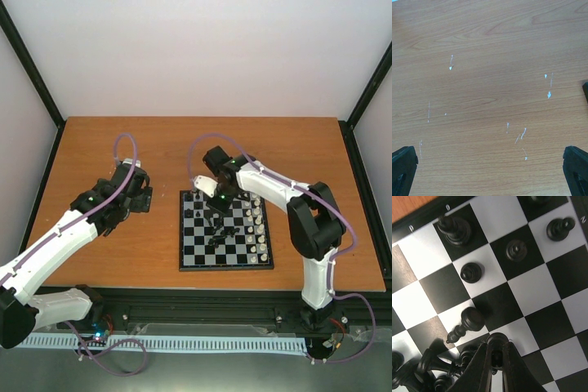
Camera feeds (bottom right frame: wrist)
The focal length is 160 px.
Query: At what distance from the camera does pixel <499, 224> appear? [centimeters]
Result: 11.6 cm
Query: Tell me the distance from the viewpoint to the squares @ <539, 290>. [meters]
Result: 0.122 m
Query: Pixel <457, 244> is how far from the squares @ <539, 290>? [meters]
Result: 0.071 m
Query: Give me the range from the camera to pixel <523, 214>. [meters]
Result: 0.113 m
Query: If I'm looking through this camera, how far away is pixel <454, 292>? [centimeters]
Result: 12.8 cm
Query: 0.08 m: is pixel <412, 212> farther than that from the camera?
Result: yes
